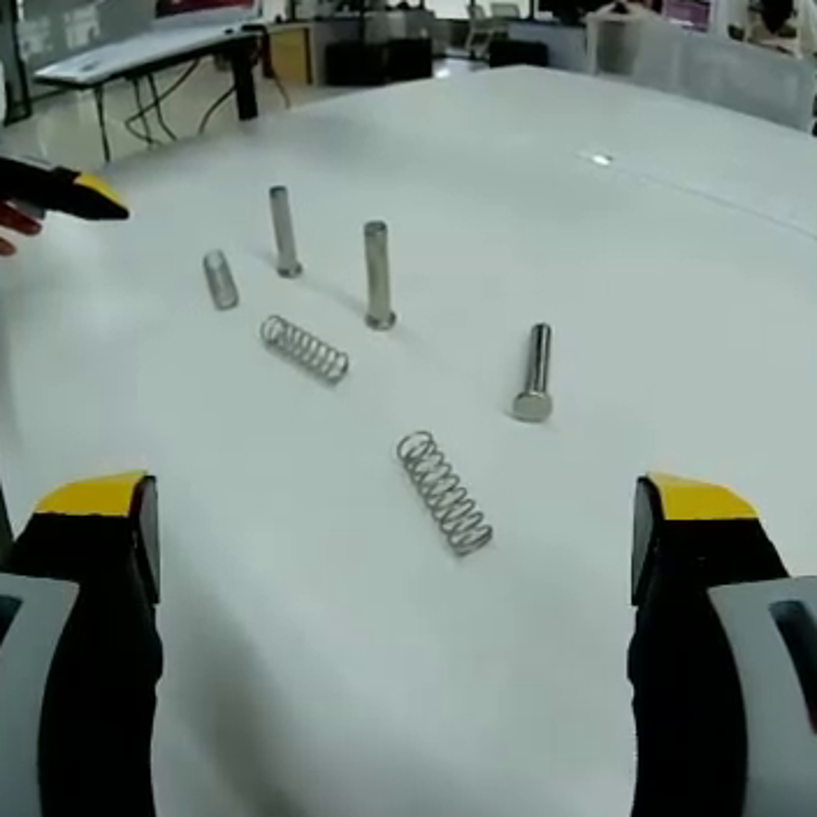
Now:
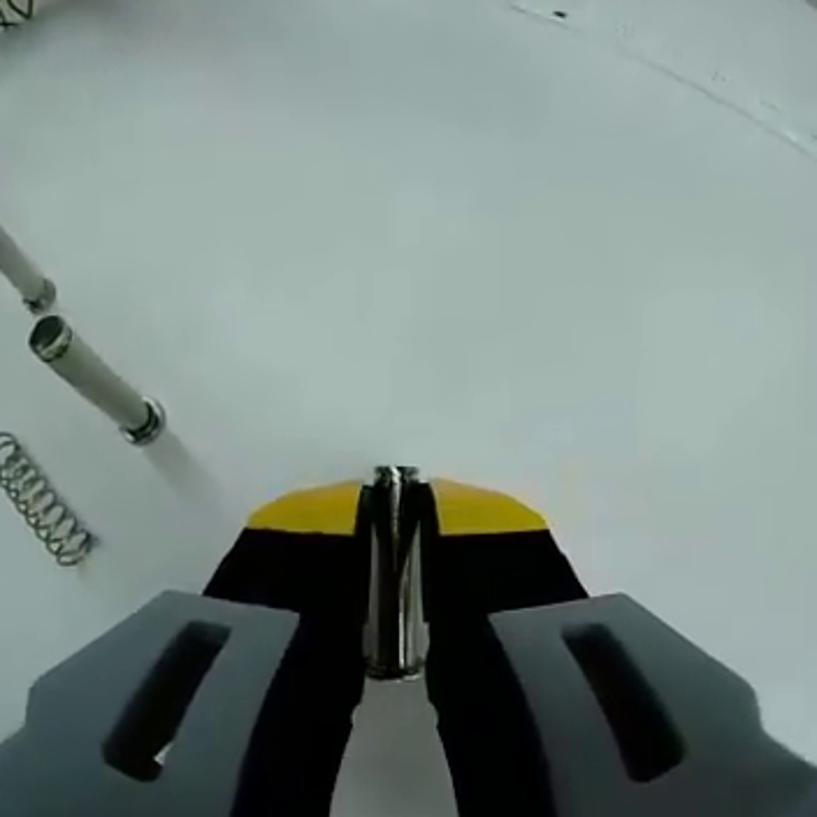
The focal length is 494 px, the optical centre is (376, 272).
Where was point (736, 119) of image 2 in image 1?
[728, 209]
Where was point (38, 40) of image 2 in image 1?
[213, 151]
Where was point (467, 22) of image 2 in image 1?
[546, 164]
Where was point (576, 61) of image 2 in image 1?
[618, 184]
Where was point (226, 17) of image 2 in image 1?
[380, 153]
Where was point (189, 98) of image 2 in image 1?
[371, 192]
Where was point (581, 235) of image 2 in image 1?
[622, 258]
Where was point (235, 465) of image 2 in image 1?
[443, 336]
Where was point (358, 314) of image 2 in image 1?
[504, 282]
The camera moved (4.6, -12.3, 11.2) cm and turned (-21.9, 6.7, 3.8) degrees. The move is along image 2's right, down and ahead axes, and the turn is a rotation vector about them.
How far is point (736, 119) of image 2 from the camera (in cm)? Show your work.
Same point in image 1: (728, 209)
Lens distortion: too large to triangulate
Depth ≈ 24.4 cm
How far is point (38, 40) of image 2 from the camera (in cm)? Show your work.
Same point in image 1: (213, 151)
Lens distortion: too large to triangulate
Depth ≈ 35.6 cm
